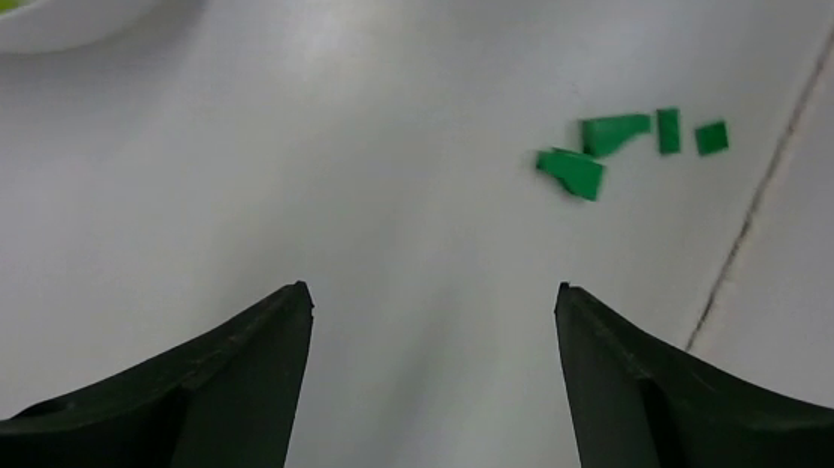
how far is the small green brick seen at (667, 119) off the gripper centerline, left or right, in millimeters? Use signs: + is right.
+118
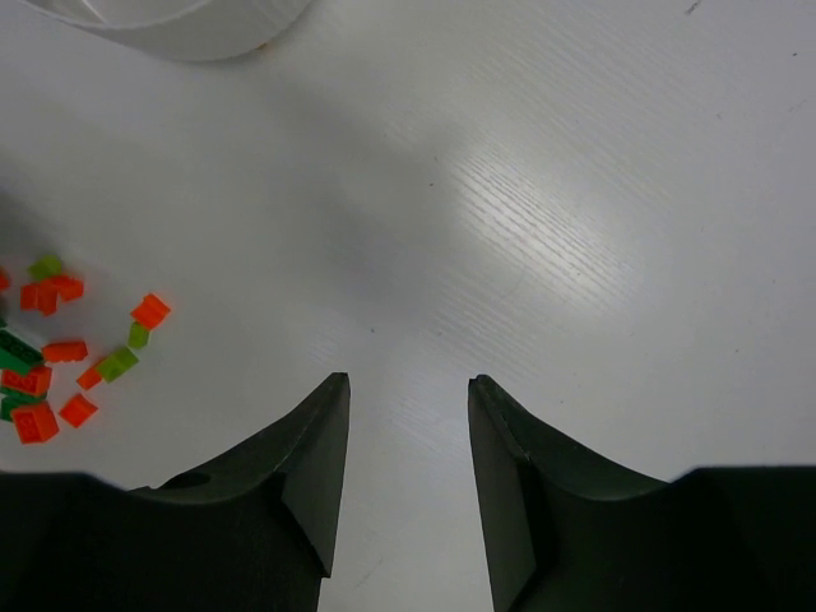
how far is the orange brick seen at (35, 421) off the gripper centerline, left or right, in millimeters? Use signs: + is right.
-242
